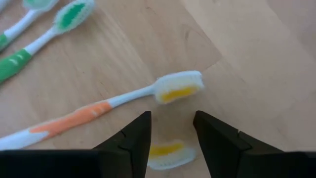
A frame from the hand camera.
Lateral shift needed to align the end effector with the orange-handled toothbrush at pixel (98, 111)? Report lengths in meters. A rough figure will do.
For the orange-handled toothbrush at pixel (98, 111): 0.05 meters left.

